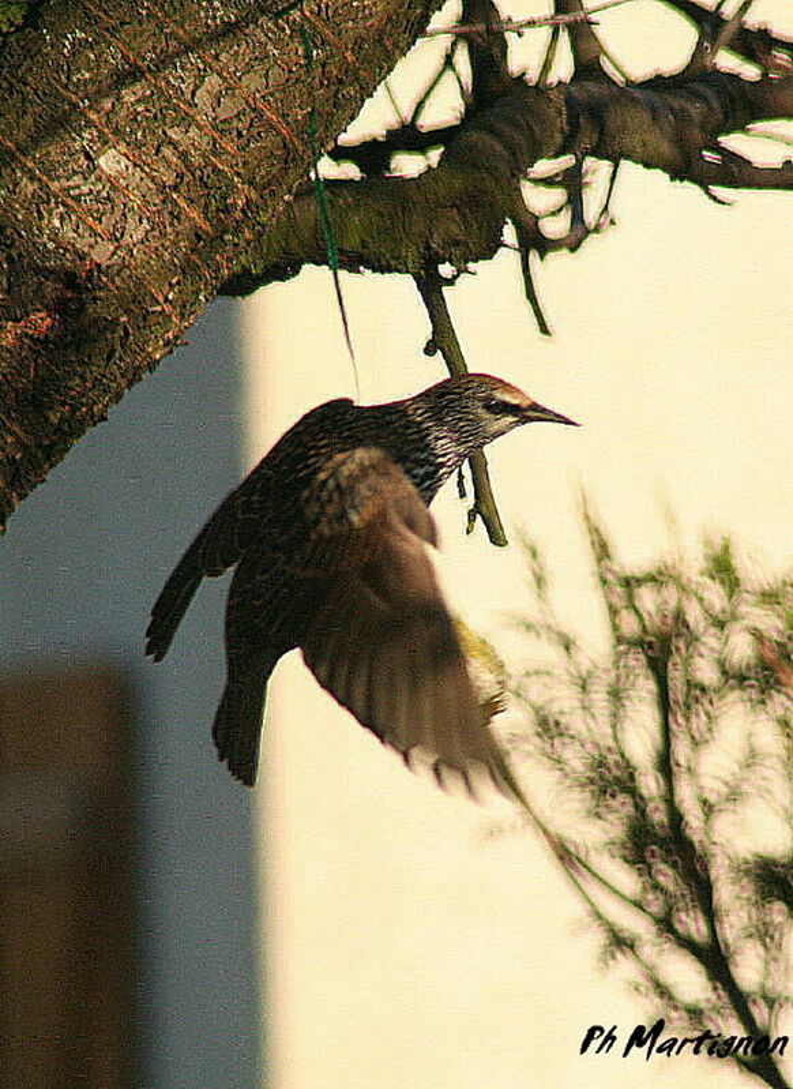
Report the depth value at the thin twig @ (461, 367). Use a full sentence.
The estimated depth of the thin twig @ (461, 367) from the camera is 0.851 m.
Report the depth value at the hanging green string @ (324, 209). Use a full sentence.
The estimated depth of the hanging green string @ (324, 209) from the camera is 0.743 m.
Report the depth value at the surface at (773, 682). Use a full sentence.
The estimated depth of the surface at (773, 682) from the camera is 1.117 m.
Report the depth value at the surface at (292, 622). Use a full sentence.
The estimated depth of the surface at (292, 622) from the camera is 0.785 m.
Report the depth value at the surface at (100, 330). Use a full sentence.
The estimated depth of the surface at (100, 330) from the camera is 0.679 m.
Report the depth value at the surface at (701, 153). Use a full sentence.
The estimated depth of the surface at (701, 153) from the camera is 0.990 m.
